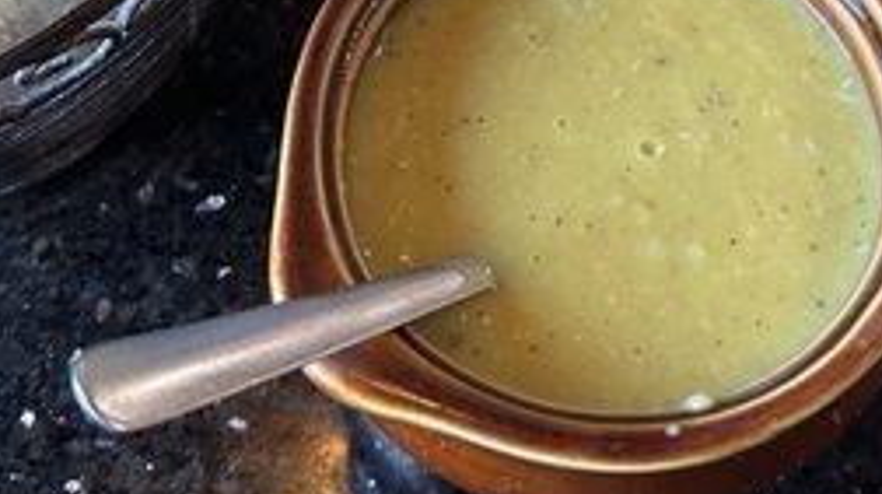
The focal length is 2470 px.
[request] Give me the range from the camera to the metal spoon @ (253, 345). A rough figure will do. Say it as you would aloud.
[reply] forty-three centimetres
[request] How far is the brown ceramic crock @ (684, 439) from where the picture was taken? A rough figure will do. Say it as you would aloud.
[reply] forty-two centimetres
